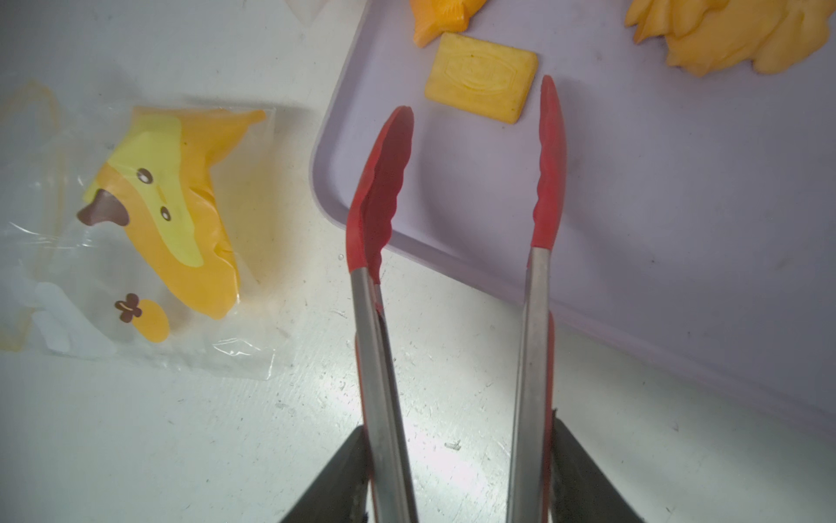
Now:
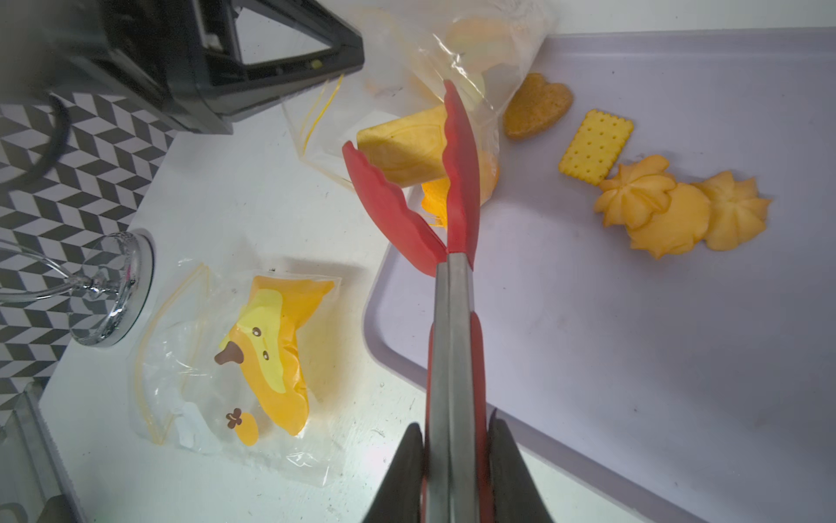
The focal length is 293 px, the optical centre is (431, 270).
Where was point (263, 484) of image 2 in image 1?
[185, 387]
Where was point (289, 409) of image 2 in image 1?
[210, 284]
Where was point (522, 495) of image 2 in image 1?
on the gripper
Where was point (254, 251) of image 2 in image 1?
[134, 89]
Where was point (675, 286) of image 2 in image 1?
[708, 120]
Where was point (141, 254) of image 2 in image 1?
out of view
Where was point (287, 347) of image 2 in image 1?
[196, 188]
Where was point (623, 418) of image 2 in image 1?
[634, 270]
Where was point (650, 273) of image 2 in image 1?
[681, 105]
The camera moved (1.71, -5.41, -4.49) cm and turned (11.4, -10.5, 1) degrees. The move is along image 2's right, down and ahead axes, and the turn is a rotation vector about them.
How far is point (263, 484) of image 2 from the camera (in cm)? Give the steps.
In image 1: (185, 387)
Lens distortion: small, but non-square pixels can throw off triangulation
Depth ≈ 24.5 cm
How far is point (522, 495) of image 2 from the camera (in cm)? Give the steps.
In image 1: it moves with the camera, so can't triangulate
Depth ≈ 6.3 cm
